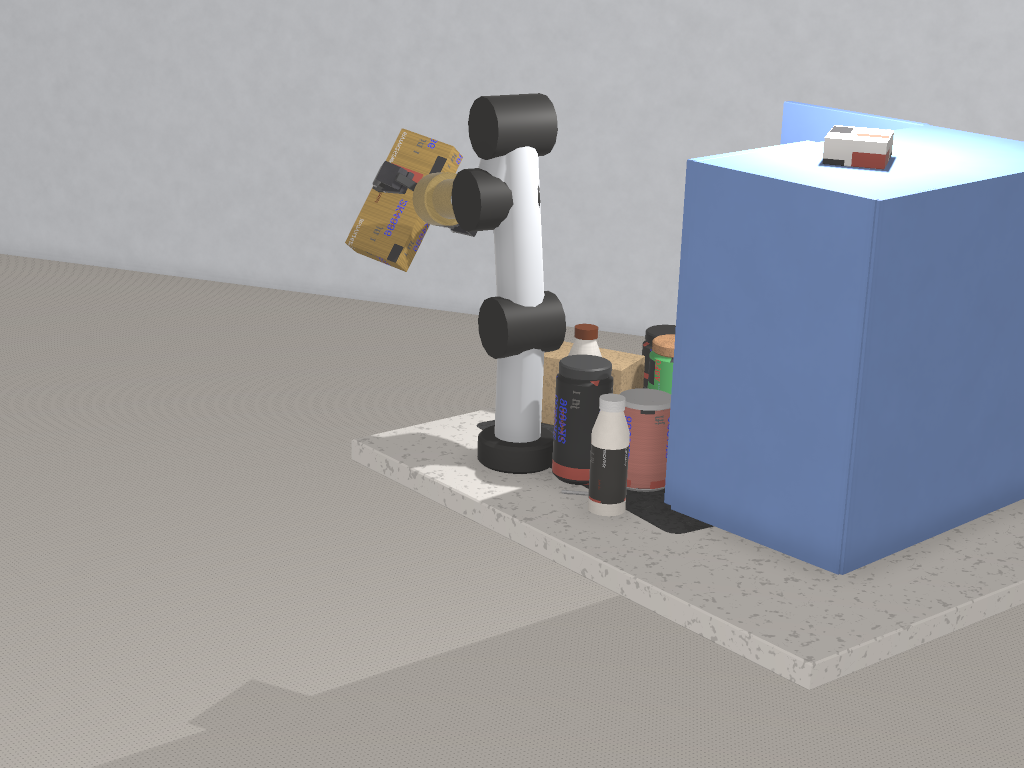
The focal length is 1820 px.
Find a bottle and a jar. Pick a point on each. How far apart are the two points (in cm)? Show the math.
Bottle: at (609, 458), depth ≈ 209.4 cm
Jar: at (577, 414), depth ≈ 217.6 cm
Gap across the image ≈ 6.0 cm
Depth gap = 217.6 − 209.4 = 8.2 cm
Total distance = √(gap across the image² + depth gap²) = √(6.0² + 8.2²) = 10.2 cm
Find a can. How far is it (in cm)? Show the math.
Location: (647, 438)
Edge pixels: (645, 388), (645, 491)
Size in the image = 491 − 388 = 103 px
True size ≈ 12.5 cm
Distance from the camera = focal length × true size / size in the image = 1820 × 12.5 / 103 = 220.9 cm
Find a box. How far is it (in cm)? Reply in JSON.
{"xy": [394, 213], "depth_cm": 244.5}
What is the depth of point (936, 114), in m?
4.688
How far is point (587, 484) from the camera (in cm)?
220.9
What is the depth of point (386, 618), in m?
3.304
